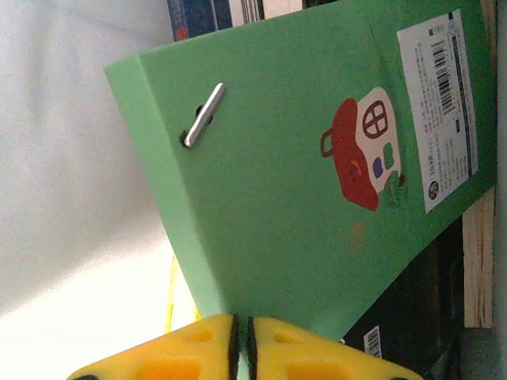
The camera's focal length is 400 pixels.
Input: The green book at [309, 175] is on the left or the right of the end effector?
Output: Right
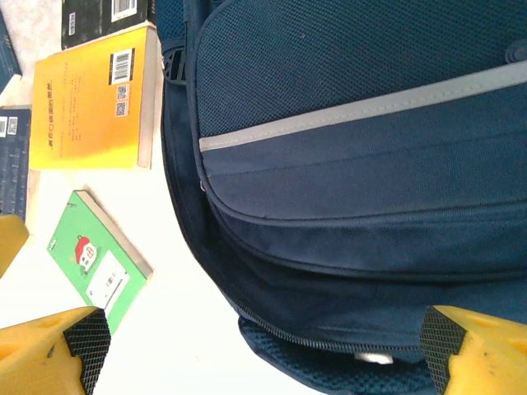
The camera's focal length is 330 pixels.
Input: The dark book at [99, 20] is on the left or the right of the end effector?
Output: Left
